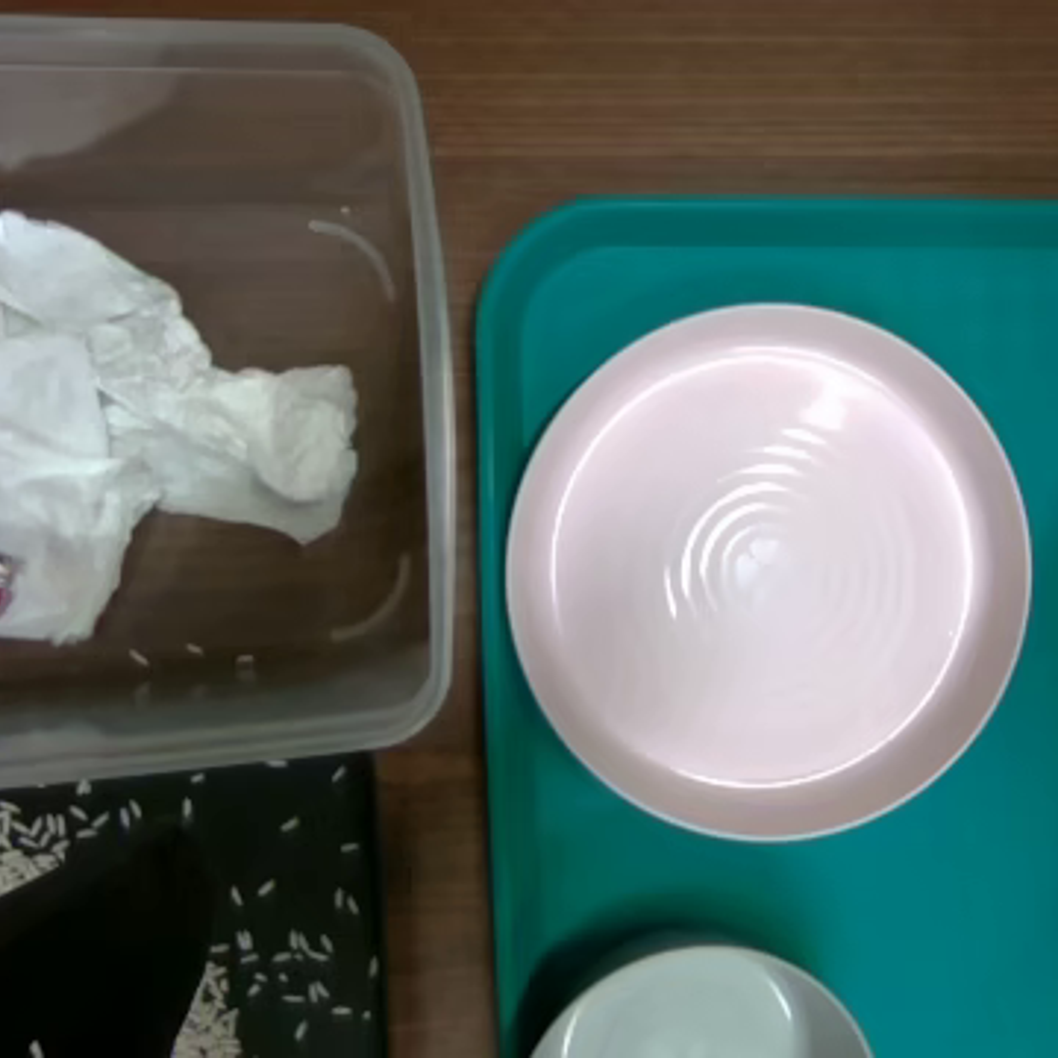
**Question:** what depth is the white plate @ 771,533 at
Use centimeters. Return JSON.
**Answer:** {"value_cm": 35}

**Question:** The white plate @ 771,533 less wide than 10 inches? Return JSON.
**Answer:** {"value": true}

